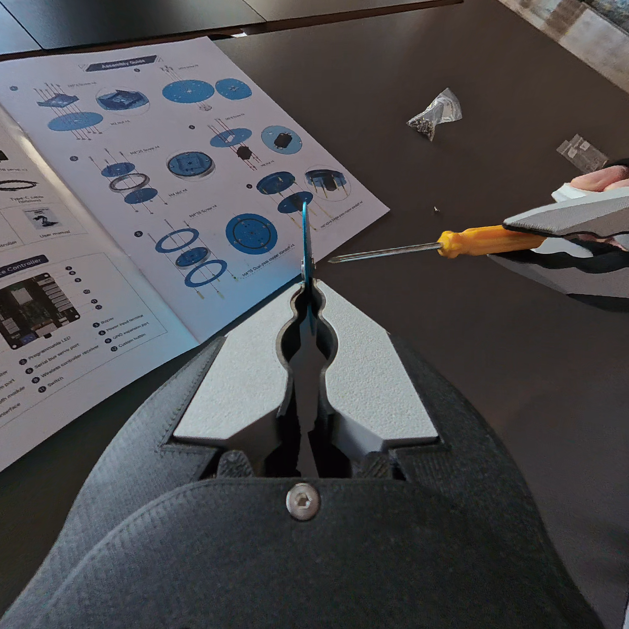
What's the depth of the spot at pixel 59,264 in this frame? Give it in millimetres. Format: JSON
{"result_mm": 159}
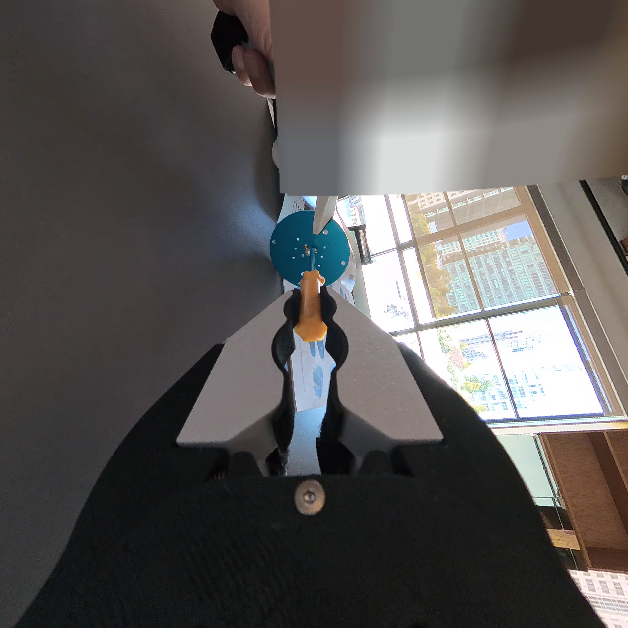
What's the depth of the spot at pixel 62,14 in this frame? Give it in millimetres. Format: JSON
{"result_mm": 130}
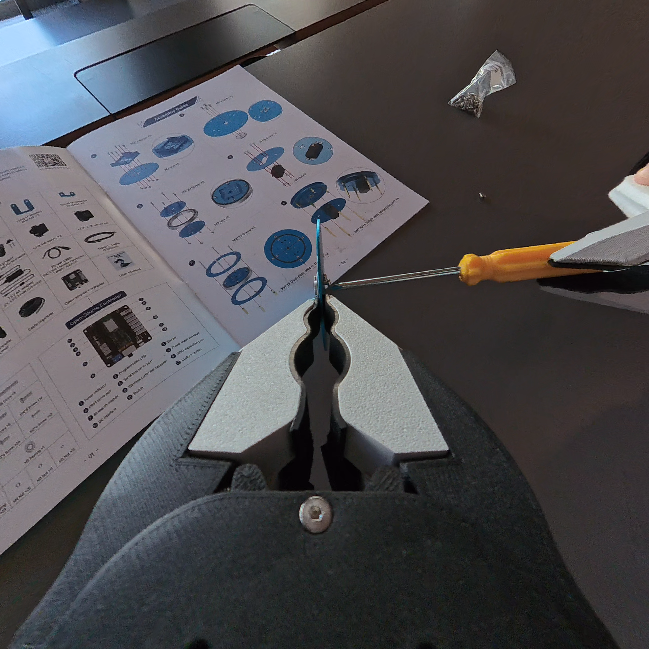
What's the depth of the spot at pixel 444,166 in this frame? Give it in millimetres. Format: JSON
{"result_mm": 270}
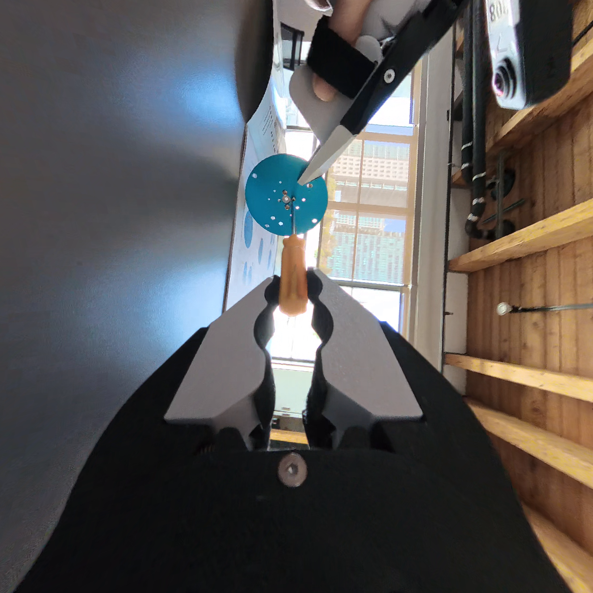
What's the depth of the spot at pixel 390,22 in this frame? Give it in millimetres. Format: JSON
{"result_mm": 143}
